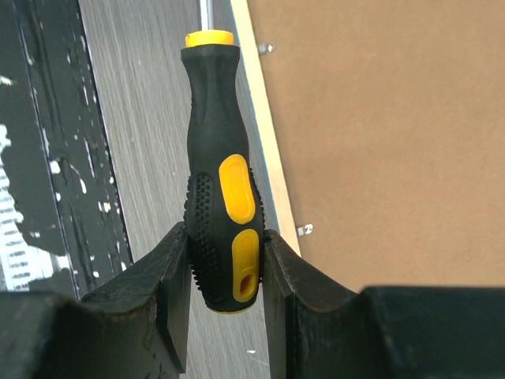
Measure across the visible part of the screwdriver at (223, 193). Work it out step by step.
True size ≈ 9.8 cm
Opposite edges: (219, 30), (226, 313)
Size in the image = sqrt((226 - 219)^2 + (313 - 30)^2) = 283 px
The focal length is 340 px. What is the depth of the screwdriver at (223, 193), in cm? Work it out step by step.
Depth = focal length * true size / size in the image = 340 * 9.8 / 283 = 11.8 cm
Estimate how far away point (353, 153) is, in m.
0.33
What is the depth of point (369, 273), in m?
0.33
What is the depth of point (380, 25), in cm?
32.5
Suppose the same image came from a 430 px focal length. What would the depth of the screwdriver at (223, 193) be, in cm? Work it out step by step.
Depth = focal length * true size / size in the image = 430 * 9.8 / 283 = 14.9 cm
